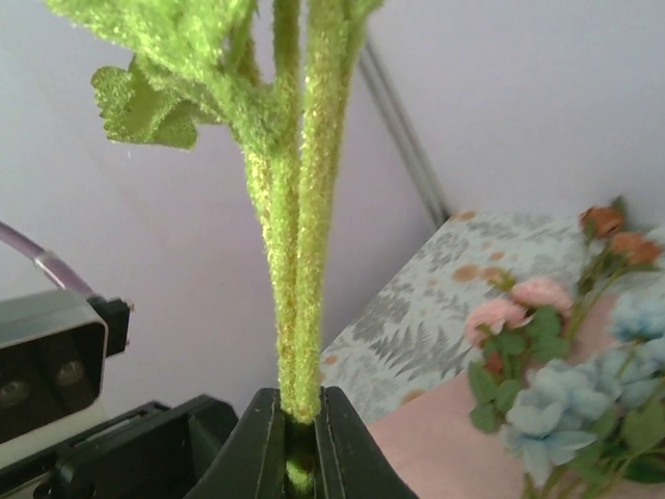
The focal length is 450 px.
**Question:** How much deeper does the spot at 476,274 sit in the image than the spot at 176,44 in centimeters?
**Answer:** It's 63.6 centimeters deeper.

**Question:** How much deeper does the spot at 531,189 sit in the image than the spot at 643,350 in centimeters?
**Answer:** It's 31.0 centimeters deeper.

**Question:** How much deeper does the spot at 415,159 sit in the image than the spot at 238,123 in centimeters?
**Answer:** It's 75.7 centimeters deeper.

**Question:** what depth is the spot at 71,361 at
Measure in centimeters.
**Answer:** Its depth is about 14.7 centimeters.

